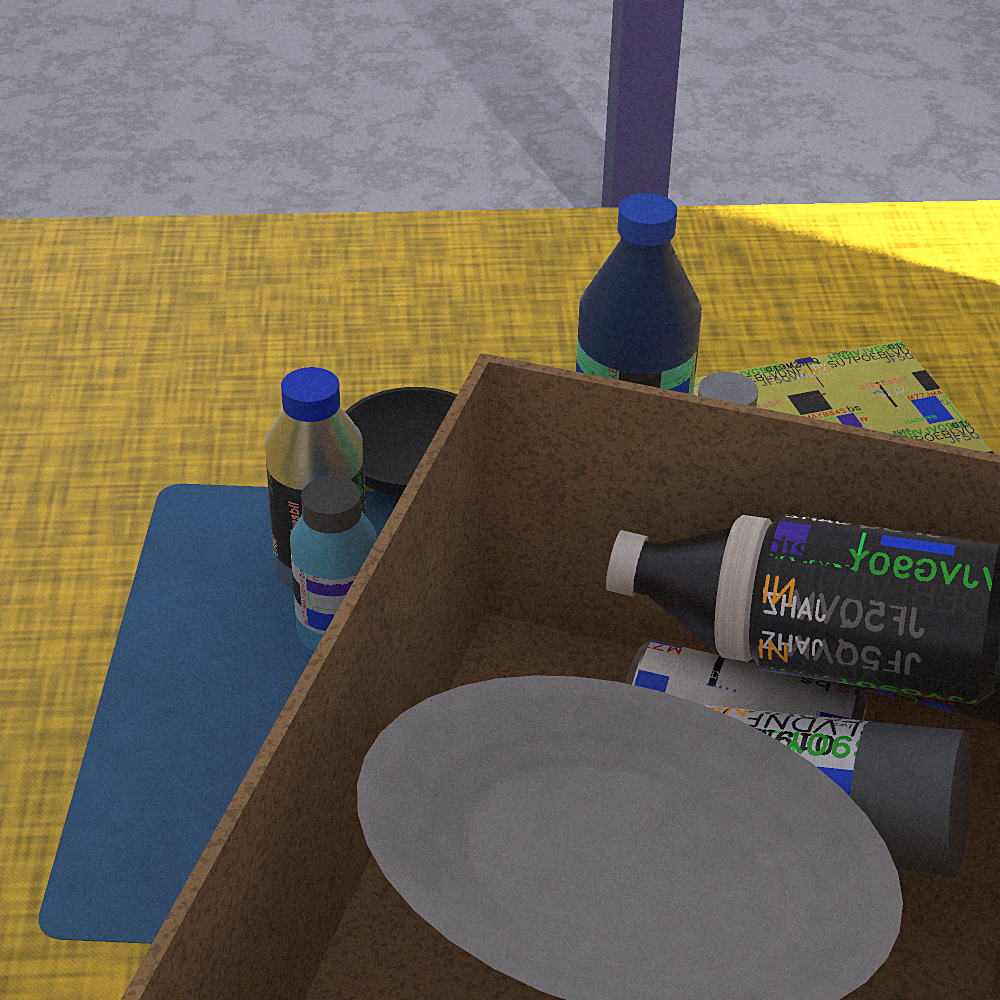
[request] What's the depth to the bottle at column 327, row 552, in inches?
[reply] 37.4 in
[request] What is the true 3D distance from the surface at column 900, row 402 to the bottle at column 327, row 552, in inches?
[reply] 15.7 in
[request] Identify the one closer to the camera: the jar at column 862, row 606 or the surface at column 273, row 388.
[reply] The jar at column 862, row 606
